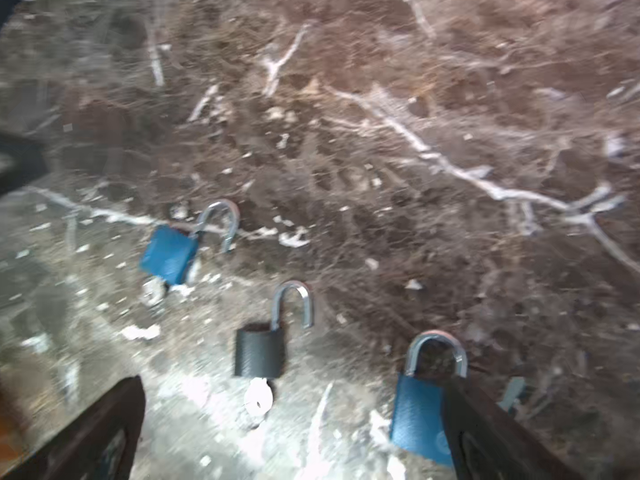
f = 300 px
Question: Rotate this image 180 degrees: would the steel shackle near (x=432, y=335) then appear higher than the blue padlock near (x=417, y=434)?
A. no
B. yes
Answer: A.

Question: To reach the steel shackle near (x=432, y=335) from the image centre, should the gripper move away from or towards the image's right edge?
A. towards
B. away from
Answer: A.

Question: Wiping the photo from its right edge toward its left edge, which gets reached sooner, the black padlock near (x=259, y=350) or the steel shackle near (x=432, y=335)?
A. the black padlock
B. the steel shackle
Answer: B.

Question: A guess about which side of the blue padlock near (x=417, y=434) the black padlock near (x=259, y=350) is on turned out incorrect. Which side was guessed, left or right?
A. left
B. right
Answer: B.

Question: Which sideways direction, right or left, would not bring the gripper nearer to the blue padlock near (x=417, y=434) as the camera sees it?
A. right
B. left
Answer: B.

